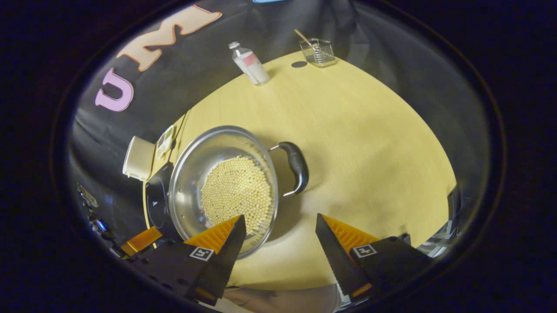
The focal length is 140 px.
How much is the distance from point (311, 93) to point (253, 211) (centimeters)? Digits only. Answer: 33.1
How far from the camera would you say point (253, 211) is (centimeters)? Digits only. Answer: 24.4
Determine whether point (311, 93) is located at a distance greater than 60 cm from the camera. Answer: no
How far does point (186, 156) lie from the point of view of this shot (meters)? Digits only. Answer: 0.276
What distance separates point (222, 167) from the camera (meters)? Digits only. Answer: 0.309
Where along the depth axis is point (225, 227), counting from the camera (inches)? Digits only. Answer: 4.3
